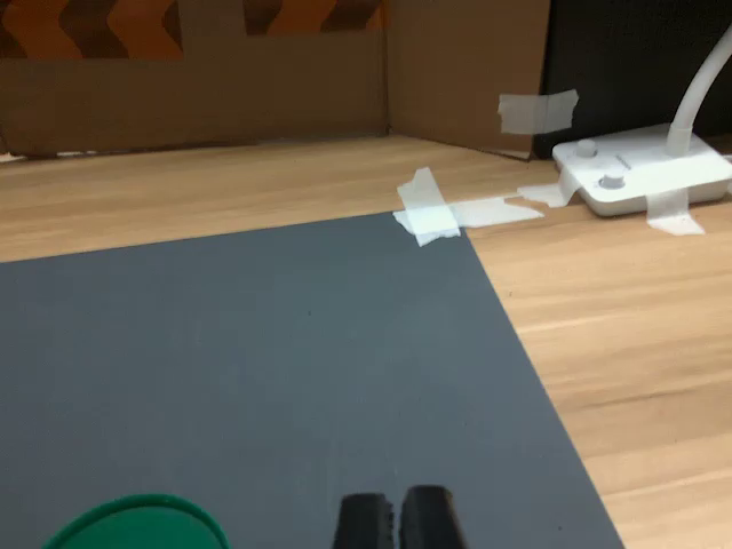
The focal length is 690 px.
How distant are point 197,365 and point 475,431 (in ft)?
0.493

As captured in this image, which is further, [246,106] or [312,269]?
[246,106]

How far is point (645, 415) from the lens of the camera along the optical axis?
0.333m

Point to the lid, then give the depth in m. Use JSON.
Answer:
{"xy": [138, 525], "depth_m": 0.293}

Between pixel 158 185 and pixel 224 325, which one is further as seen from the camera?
pixel 158 185

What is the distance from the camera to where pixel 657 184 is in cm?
46.6

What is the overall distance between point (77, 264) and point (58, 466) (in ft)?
0.553

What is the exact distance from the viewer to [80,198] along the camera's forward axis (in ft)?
1.735

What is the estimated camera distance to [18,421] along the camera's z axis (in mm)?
347

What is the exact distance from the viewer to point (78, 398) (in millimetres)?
357

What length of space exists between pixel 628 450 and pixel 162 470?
211mm

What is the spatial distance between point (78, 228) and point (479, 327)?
0.295m

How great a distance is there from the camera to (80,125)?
0.573m

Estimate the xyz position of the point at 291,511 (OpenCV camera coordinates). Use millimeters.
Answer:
(-31, 101, 297)

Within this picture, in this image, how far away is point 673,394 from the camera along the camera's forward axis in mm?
343

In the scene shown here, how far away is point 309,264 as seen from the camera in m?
0.440

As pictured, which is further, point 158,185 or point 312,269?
point 158,185

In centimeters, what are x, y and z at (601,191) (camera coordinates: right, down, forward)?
(15.8, -5.5, 46.7)
